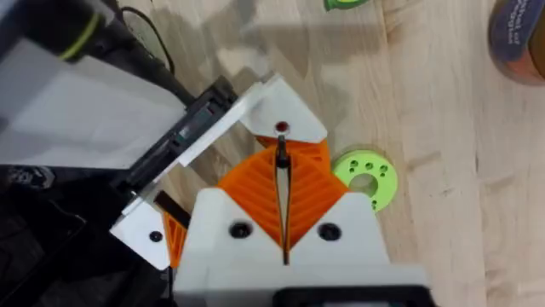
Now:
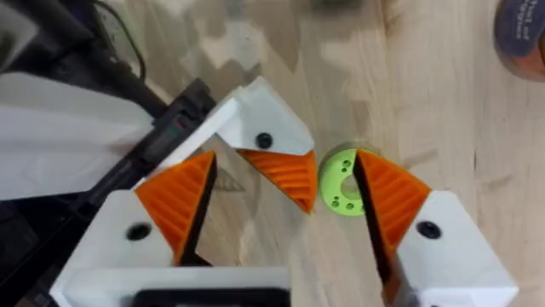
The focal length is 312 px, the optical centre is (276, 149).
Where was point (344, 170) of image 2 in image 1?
[352, 170]
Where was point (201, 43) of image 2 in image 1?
[218, 53]
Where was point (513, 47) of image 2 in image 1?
[506, 52]
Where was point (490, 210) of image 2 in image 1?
[494, 210]
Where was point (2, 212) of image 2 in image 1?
[14, 226]
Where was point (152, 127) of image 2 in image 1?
[185, 112]
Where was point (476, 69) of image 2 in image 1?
[473, 74]
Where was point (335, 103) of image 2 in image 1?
[342, 107]
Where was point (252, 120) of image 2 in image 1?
[271, 110]
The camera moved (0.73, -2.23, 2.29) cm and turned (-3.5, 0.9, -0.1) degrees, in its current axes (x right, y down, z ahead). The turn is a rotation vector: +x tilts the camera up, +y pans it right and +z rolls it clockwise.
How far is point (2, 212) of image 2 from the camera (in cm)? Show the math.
Same point in image 1: (14, 226)
Lens distortion: small
Without the rotation = (14, 226) rotated by (3.5, -0.9, 0.1) degrees = (9, 206)
Disparity in x = 9 − 2 = 7 px, too small to triangulate
Depth by eye ≈ 148.5 cm
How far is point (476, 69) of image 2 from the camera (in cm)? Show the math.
Same point in image 1: (473, 74)
Lens distortion: small
Without the rotation = (473, 74) rotated by (3.5, -0.9, 0.1) degrees = (470, 55)
Disparity in y = 55 − 69 = -14 px
Pixels from centre = 55 − 149 = -94 px
Depth = (focal length × move down − pixels from centre × move ahead) ÷ disparity = (312 × (-2.23) − (-94) × 2.29) ÷ (-14) = (-695.76 − (-215.26)) ÷ (-14) = -480.5 ÷ (-14) = 34.3 cm
